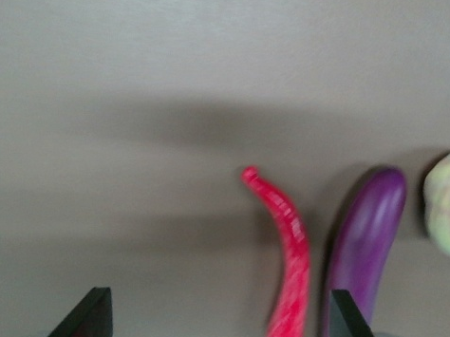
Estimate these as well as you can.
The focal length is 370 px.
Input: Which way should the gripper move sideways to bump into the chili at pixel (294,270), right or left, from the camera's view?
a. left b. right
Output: b. right
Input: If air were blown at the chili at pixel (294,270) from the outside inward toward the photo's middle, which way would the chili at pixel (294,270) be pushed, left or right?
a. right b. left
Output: b. left
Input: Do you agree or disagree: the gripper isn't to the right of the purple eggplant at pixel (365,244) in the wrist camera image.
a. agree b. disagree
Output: a. agree
